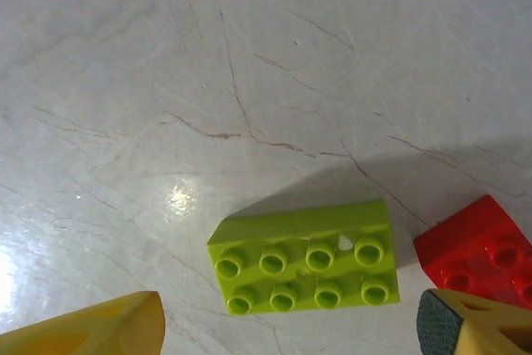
Would a right-to-left scan of this photo reach the red lego at (492, 260) before the lime lego at (308, 258)?
yes
Does a push to the right in the image carry the red lego at (492, 260) toward or away from the lime lego at (308, 258)?
away from
